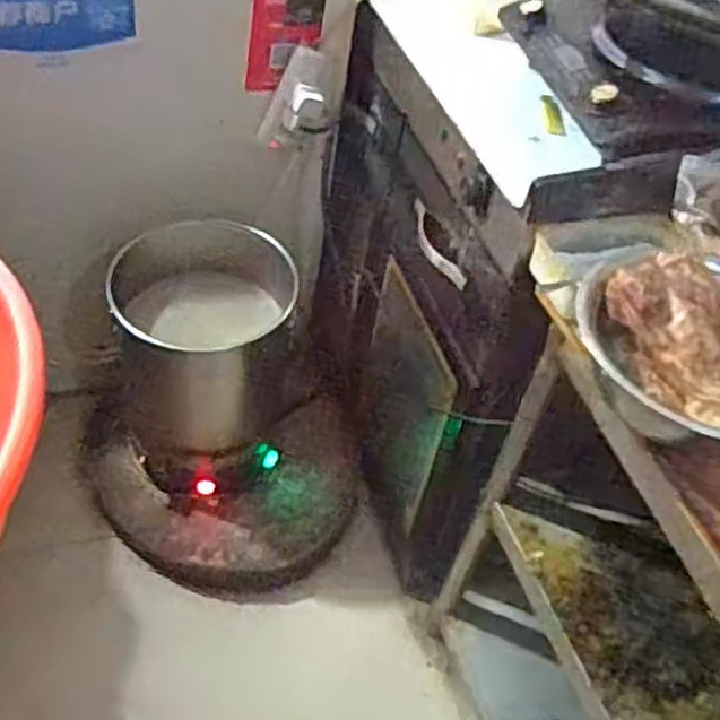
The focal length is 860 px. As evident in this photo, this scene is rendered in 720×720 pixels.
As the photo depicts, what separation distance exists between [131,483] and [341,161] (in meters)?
0.72

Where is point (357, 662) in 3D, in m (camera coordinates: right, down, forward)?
(-0.018, 0.534, 1.602)

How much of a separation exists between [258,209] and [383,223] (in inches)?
10.00

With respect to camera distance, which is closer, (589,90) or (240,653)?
(589,90)

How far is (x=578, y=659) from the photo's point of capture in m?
1.18

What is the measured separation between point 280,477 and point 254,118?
2.262ft

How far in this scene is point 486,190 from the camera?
109.8 centimetres

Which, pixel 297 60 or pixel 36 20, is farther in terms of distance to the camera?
pixel 297 60

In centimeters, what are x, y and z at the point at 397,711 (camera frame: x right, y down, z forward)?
(4.9, 59.6, 155.9)

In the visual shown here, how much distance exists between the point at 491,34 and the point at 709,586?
2.635ft

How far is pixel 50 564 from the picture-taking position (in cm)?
152.0

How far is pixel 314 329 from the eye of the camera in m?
1.69

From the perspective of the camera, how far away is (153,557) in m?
1.58

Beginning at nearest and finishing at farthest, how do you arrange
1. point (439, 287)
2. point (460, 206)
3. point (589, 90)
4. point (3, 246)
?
point (589, 90)
point (460, 206)
point (439, 287)
point (3, 246)

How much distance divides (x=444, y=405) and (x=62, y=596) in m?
0.78

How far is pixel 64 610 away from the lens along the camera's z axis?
59.66 inches

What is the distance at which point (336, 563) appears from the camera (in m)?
1.70

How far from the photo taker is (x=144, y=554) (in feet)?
5.19

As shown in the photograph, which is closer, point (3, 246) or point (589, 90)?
point (589, 90)

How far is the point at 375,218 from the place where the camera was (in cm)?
152.2

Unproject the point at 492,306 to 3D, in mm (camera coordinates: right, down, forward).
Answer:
(165, -76, 1166)

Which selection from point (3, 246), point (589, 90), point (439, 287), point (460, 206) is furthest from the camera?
point (3, 246)

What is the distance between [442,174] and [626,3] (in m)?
0.31
